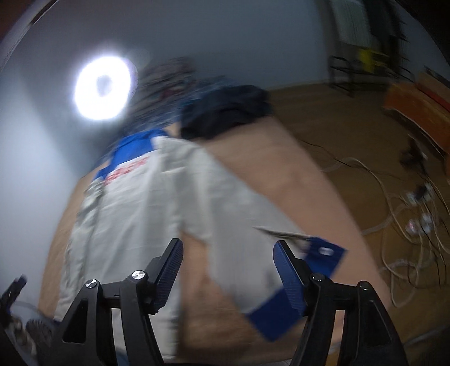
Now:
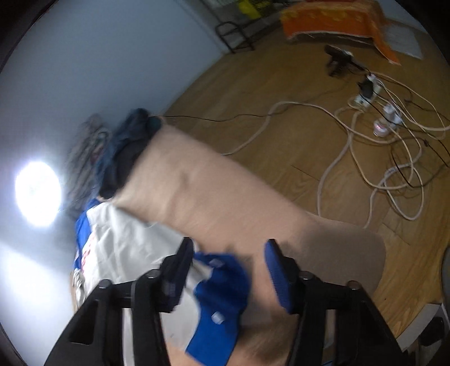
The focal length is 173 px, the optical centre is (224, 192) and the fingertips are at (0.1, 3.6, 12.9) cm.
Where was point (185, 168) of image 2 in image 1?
[299, 169]
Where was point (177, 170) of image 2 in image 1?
[289, 166]
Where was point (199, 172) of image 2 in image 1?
[312, 181]
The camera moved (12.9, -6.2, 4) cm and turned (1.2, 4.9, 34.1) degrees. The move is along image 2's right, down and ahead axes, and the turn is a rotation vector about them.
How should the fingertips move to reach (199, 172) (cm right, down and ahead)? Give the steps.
Same point in image 1: (312, 181)
Lens distortion: too large to triangulate
Depth ~ 23.8 cm
Right of the camera ~ -3.5 cm
Down from the camera ~ -2.9 cm
Offset = (right, down, depth) - fingertips = (-3.5, -2.9, 23.8) - (0.1, 3.6, 12.9) = (-3.6, -6.5, 10.9) cm
Is that point where the fingertips would close? no
